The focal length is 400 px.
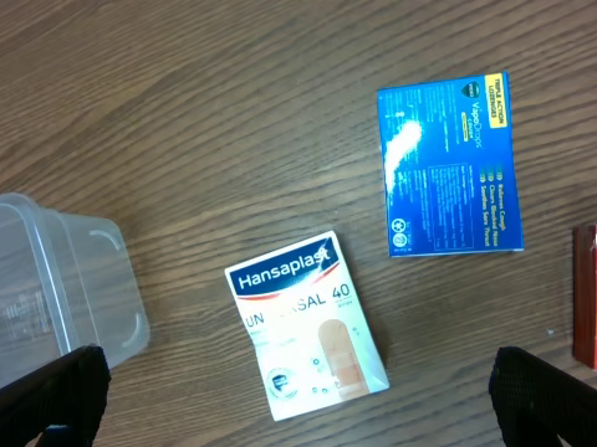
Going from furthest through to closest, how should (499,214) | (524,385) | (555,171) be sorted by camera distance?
(555,171)
(499,214)
(524,385)

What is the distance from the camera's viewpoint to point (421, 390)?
285 millimetres

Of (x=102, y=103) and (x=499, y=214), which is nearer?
(x=499, y=214)

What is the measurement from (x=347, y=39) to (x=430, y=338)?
22.7 centimetres

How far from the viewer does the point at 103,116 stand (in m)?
0.34

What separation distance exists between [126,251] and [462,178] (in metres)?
0.26

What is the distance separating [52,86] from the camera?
1.148 ft

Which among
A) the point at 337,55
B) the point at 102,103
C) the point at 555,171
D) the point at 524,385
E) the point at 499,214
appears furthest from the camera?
the point at 102,103

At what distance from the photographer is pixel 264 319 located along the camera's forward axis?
26.6cm

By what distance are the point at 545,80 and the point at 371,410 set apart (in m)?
0.26

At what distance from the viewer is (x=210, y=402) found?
314 millimetres

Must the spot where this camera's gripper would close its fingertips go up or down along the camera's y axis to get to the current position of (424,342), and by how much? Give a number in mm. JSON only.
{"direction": "down", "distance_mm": 49}

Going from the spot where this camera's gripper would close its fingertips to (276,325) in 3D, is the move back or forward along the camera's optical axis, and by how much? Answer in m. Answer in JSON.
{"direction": "forward", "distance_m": 0.169}

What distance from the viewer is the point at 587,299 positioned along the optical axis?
0.25 meters

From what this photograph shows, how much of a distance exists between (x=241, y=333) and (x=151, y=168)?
15.3cm

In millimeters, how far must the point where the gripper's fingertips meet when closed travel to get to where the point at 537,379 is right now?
50

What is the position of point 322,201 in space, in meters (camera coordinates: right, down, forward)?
(0.018, -0.016, 0.301)

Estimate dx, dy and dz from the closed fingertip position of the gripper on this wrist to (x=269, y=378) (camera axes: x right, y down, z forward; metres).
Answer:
(-0.018, 0.067, 0.169)

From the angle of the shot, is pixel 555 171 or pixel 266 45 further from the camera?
pixel 266 45

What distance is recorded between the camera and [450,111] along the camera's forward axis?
0.846 ft

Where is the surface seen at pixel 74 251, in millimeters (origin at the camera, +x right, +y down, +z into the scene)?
(-148, 19, 264)

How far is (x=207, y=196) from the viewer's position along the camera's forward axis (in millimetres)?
319

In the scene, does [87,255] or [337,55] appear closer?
[87,255]

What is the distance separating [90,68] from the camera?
0.34m

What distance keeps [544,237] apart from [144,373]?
12.43 inches

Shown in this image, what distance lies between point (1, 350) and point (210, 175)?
0.813 feet

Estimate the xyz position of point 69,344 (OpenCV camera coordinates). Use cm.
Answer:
(-13.2, 7.0, 22.9)
